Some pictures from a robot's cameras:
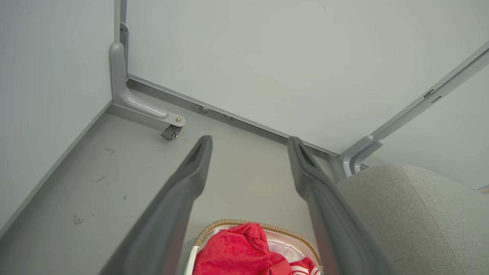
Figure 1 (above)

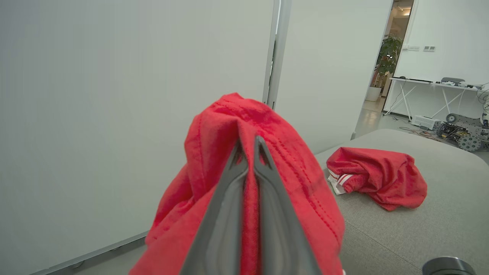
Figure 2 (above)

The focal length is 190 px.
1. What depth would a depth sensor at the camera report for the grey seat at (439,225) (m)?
0.377
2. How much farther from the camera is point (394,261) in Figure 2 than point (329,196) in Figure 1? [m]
0.270
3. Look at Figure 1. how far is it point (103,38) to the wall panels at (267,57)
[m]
0.407
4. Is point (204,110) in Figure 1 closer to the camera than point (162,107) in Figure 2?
no
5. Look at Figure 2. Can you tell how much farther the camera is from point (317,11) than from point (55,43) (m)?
0.443
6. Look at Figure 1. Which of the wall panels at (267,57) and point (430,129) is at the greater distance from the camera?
point (430,129)
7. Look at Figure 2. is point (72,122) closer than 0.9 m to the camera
yes
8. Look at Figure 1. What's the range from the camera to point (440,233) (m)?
0.382
